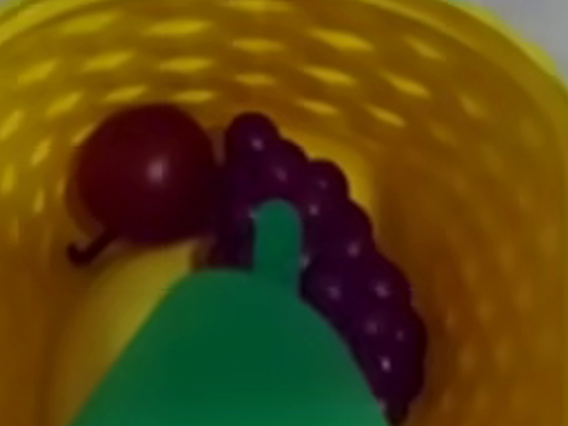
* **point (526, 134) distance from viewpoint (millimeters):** 252
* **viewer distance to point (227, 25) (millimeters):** 271
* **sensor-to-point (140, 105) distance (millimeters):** 300
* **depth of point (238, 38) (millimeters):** 277
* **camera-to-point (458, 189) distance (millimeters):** 288
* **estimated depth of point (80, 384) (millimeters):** 290
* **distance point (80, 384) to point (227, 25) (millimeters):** 132
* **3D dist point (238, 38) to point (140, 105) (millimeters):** 46
